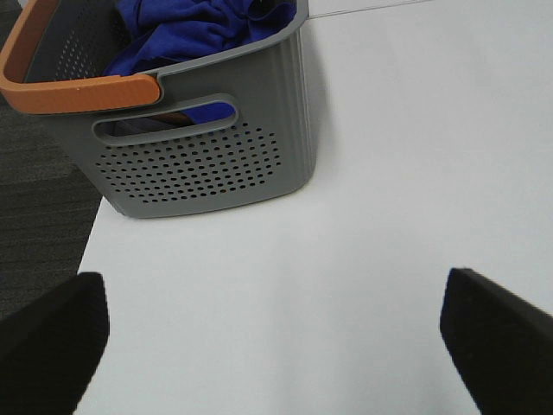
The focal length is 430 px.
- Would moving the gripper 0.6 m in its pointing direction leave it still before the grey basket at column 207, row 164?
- No
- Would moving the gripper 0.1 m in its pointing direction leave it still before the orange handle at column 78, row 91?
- Yes
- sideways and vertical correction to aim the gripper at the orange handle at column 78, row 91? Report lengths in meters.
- Left 0.140 m, up 0.028 m
